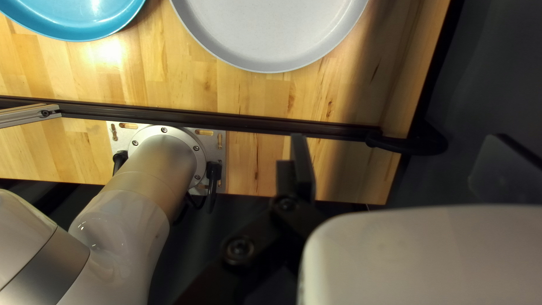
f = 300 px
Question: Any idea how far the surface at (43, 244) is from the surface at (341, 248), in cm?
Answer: 25.0 cm.

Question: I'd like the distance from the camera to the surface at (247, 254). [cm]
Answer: 9.1 cm.

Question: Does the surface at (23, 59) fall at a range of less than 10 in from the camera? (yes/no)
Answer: No.

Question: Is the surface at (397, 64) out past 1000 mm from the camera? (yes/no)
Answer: No.

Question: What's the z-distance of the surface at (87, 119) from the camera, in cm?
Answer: 47.0 cm.

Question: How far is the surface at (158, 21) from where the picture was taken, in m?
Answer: 0.398 m.

